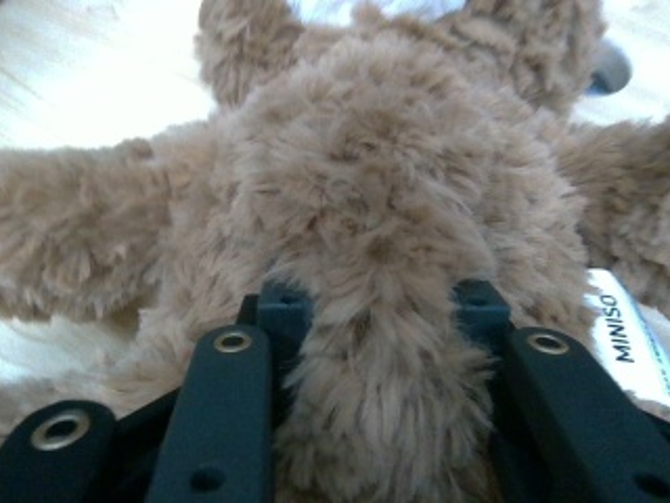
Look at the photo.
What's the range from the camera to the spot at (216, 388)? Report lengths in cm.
6.3

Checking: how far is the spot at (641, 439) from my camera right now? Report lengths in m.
0.055

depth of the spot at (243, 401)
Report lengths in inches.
2.4

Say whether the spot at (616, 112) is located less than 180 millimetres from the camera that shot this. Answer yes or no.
No

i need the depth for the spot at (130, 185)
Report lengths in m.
0.136

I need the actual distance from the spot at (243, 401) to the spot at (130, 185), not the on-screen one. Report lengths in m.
0.099

